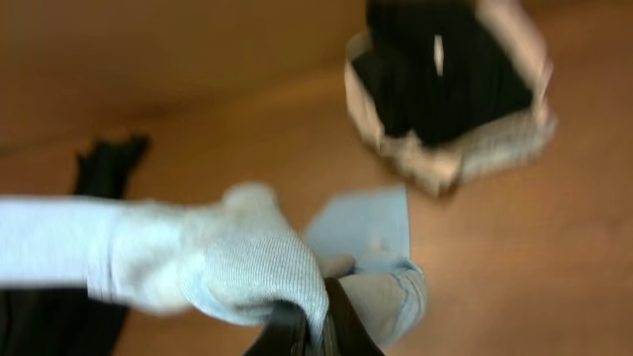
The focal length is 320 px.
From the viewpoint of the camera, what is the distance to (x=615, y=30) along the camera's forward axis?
20.38 inches

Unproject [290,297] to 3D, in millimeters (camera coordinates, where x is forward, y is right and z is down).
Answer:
(79, -6, 30)

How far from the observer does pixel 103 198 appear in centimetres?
69.8

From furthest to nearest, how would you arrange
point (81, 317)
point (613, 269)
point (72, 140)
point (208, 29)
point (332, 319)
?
point (72, 140) > point (81, 317) > point (208, 29) > point (613, 269) > point (332, 319)

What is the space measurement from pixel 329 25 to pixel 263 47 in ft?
0.408

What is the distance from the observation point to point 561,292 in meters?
0.408

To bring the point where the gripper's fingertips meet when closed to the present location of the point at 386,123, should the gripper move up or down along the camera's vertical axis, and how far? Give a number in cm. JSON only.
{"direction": "up", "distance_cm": 10.7}

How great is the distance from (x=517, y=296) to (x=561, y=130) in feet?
0.855

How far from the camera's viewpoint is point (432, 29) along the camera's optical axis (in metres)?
0.426

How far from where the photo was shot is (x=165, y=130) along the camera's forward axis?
735 mm

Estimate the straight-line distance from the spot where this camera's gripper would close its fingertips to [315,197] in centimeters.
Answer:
46.6

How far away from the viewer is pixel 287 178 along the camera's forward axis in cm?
59.1

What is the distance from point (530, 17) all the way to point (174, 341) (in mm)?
840

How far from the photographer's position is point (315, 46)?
1.926ft

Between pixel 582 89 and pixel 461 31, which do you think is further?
pixel 582 89

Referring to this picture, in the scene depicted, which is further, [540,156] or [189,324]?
[189,324]

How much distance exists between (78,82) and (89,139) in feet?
0.785

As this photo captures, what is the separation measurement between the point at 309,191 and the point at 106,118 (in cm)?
52.7

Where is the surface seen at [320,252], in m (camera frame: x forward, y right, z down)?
(0.519, 0.012, 0.123)

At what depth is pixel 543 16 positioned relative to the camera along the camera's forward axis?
0.564 metres

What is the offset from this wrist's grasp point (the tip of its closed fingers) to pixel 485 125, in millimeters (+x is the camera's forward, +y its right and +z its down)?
(326, 226, -103)

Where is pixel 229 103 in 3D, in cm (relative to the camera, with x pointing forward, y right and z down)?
(70.7, -18.4, -16.2)

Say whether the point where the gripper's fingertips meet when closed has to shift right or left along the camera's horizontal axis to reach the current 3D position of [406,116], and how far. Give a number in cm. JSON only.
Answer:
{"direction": "right", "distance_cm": 12.3}

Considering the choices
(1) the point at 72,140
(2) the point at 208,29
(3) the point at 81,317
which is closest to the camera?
(2) the point at 208,29

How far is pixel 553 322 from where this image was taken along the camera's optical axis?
1.308 ft

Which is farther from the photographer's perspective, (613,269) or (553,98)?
(553,98)

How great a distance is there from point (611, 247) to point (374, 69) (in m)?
0.388
